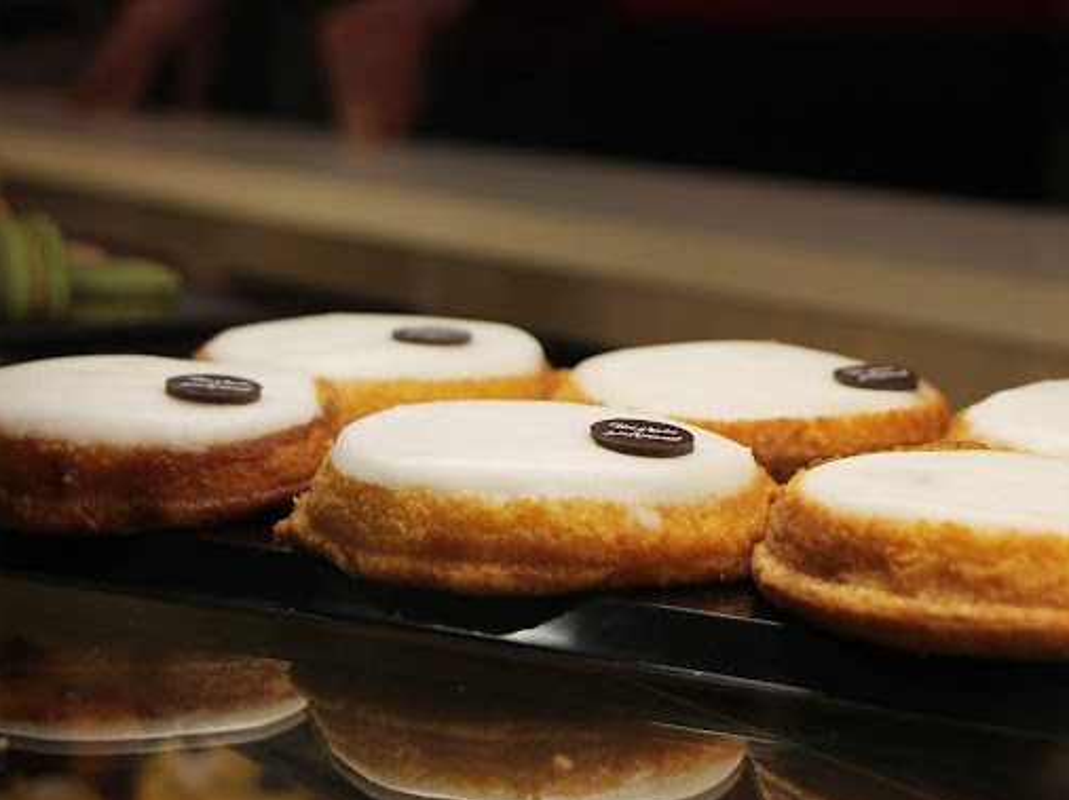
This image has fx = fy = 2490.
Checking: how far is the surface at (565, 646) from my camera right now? 40.2 centimeters.
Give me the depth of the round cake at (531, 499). 41.8 centimeters.
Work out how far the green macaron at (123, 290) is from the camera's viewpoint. 67.3 centimeters.
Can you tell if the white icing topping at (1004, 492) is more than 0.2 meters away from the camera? Yes.
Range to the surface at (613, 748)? 37.5 centimeters.
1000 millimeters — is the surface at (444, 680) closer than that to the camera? Yes.
